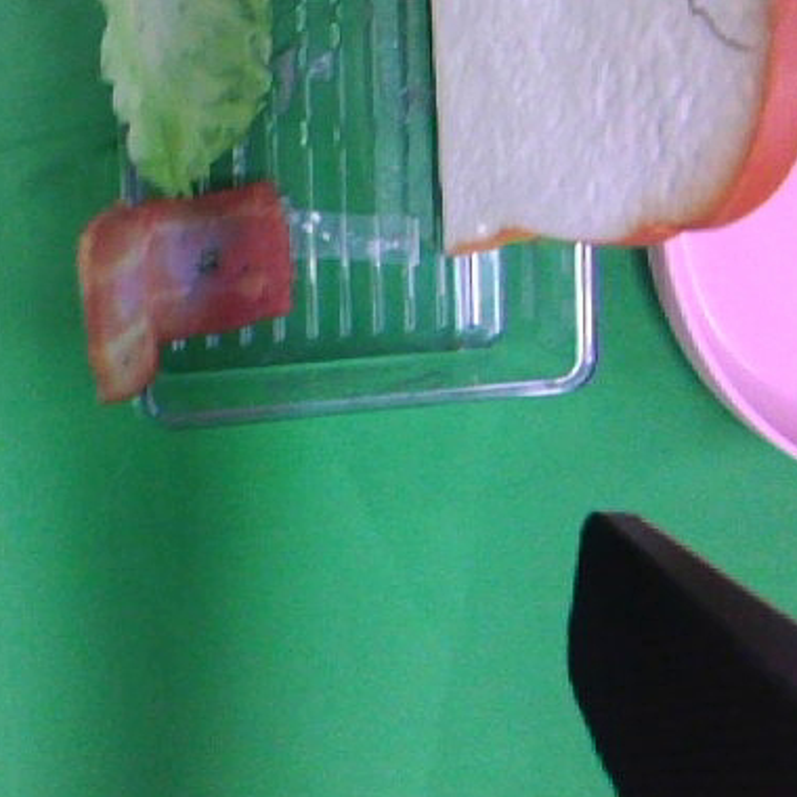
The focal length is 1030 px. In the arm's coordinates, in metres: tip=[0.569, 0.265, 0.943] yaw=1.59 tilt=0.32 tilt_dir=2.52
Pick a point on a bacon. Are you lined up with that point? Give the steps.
Bacon: pixel (168, 267)
Going straight down, the gripper lands at: (137, 394)
Error right in the image ≈ 0.017 m
Error up in the image ≈ 0.026 m
Image right, in the arm's axes = (cos(yaw), sin(yaw)) = (cos(1.59), sin(1.59)) = (-0.019, 1.000)
Image up, in the arm's axes = (-sin(yaw), cos(yaw)) = (-1.000, -0.019)
Move = error right × image right + error up × image up = 0.017 × (-0.019, 1.000) + 0.026 × (-1.000, -0.019) = (-0.026, 0.017) m
Goal = tip + move = (0.569, 0.265) + (-0.026, 0.017) = (0.543, 0.282) m
Length of the move = √((-0.026)² + 0.017²) = 0.031 m
Lined up (within 0.02 m)? 0.031 ≥ 0.02, so no
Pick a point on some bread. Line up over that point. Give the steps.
Bread: pixel (636, 11)
Going straight down, the gripper lands at: (137, 394)
Error right in the image ≈ 0.114 m
Error up in the image ≈ 0.091 m
Image right, in the arm's axes = (cos(yaw), sin(yaw)) = (cos(1.59), sin(1.59)) = (-0.019, 1.000)
Image up, in the arm's axes = (-sin(yaw), cos(yaw)) = (-1.000, -0.019)
Move = error right × image right + error up × image up = 0.114 × (-0.019, 1.000) + 0.091 × (-1.000, -0.019) = (-0.093, 0.112) m
Goal = tip + move = (0.569, 0.265) + (-0.093, 0.112) = (0.476, 0.377) m
Length of the move = √((-0.093)² + 0.112²) = 0.146 m
Lined up before the move (within 0.02 m)? 0.146 ≥ 0.02, so no
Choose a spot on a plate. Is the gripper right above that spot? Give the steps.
Plate: pixel (793, 305)
Going straight down, the gripper lands at: (137, 394)
Error right in the image ≈ 0.236 m
Error up in the image ≈ 0.012 m
Image right, in the arm's axes = (cos(yaw), sin(yaw)) = (cos(1.59), sin(1.59)) = (-0.019, 1.000)
Image up, in the arm's axes = (-sin(yaw), cos(yaw)) = (-1.000, -0.019)
Move = error right × image right + error up × image up = 0.236 × (-0.019, 1.000) + 0.012 × (-1.000, -0.019) = (-0.016, 0.236) m
Goal = tip + move = (0.569, 0.265) + (-0.016, 0.236) = (0.553, 0.501) m
Length of the move = √((-0.016)² + 0.236²) = 0.237 m
Lined up (within 0.02 m)? 0.237 ≥ 0.02, so no
